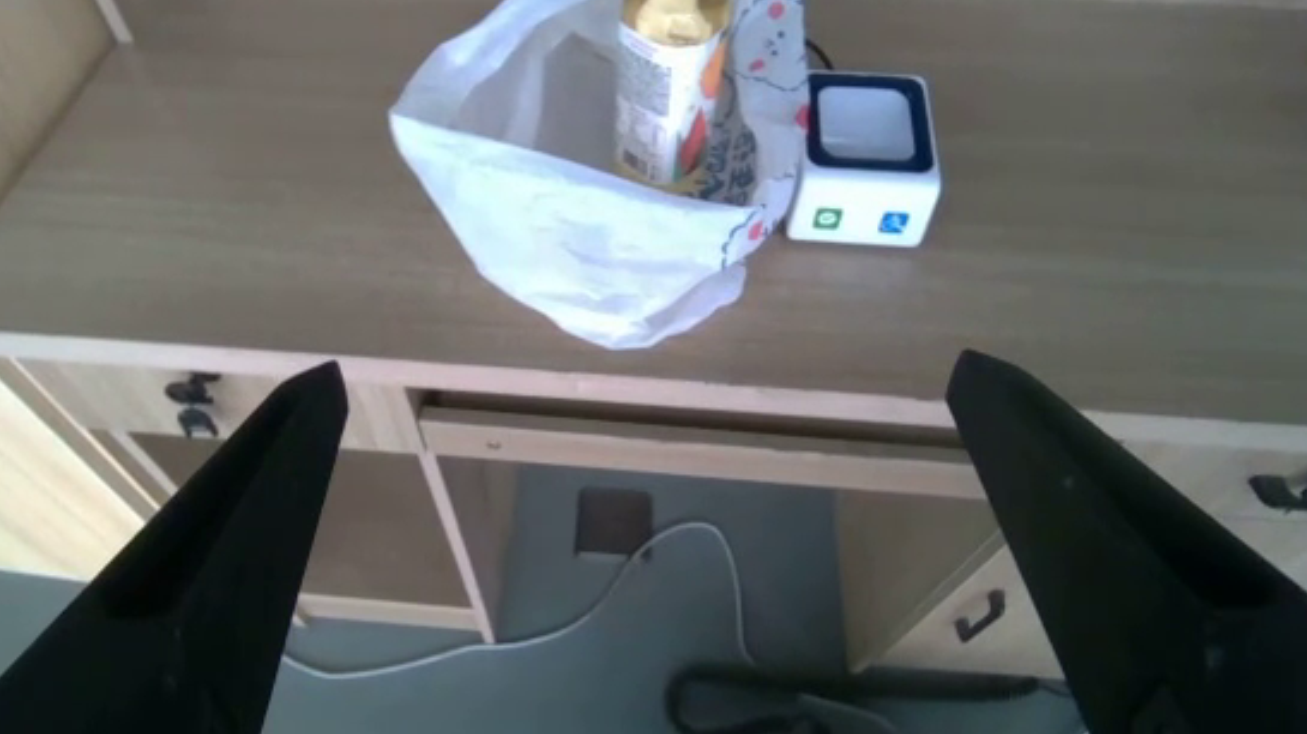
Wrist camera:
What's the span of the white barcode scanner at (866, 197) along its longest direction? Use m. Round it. 0.12
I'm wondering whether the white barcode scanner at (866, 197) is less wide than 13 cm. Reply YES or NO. YES
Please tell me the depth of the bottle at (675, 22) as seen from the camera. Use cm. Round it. 48
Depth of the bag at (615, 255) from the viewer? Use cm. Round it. 47
